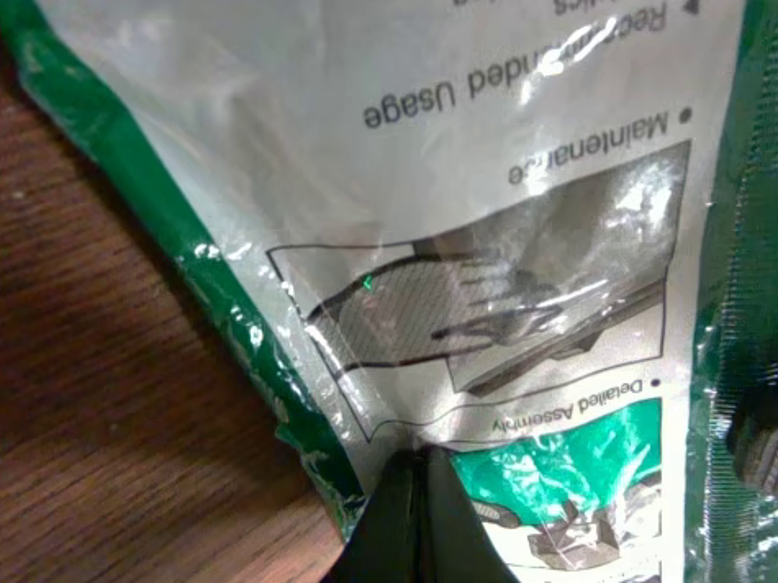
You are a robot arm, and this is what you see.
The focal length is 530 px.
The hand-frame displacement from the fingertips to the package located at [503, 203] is 0.014 m to the right, 0.047 m up and 0.012 m forward.
